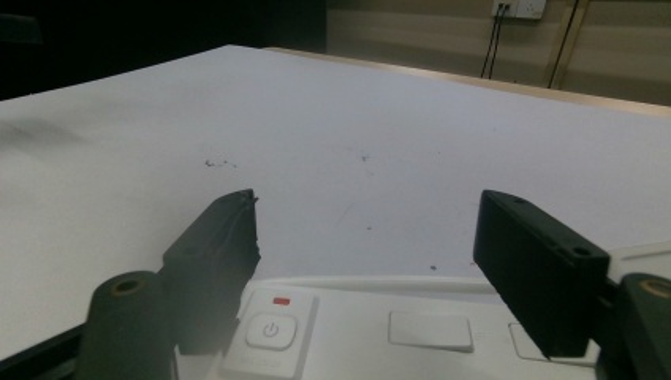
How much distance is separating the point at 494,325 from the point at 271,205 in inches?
6.15

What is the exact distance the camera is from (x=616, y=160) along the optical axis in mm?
263

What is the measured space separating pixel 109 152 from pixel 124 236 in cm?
13.5

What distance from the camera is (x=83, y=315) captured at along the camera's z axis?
0.556 ft

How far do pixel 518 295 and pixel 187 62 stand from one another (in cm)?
61.6

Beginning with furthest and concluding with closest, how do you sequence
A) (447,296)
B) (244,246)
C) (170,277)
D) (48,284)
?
(48,284)
(447,296)
(244,246)
(170,277)

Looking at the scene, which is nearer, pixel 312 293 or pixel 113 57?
pixel 312 293

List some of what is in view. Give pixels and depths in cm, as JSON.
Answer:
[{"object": "power button", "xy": [269, 331], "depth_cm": 12.7}]

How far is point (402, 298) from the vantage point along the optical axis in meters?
0.140

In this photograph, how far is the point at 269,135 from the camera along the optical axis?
0.326m

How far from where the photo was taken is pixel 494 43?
134.6 cm

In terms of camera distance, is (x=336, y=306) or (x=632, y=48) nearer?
(x=336, y=306)

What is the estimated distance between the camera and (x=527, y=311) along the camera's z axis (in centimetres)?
7.8

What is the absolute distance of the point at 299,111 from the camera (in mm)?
372

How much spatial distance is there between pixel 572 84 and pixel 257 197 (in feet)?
4.683

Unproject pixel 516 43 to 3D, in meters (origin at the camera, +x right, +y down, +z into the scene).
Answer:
(0.693, -0.557, 1.302)

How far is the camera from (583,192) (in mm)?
232

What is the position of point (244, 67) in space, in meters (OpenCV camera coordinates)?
(-0.139, -0.188, 0.528)
